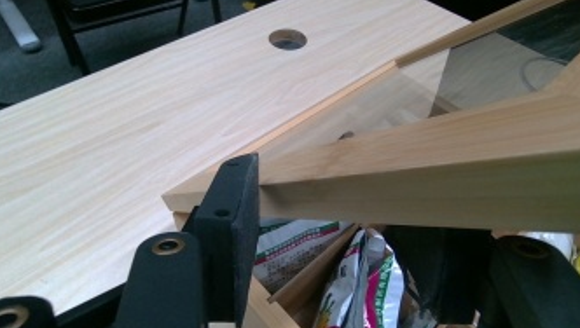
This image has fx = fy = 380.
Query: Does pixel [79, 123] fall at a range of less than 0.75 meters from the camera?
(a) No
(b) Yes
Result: b
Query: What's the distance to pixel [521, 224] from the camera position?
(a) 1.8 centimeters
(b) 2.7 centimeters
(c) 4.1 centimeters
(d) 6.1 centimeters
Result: d
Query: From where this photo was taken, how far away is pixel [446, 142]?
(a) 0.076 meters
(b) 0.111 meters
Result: a
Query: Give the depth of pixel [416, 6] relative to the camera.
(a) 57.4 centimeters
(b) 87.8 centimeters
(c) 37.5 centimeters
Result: a
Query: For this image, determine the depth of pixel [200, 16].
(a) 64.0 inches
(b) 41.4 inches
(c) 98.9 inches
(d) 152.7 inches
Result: a
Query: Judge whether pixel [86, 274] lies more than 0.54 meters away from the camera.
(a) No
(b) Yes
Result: a
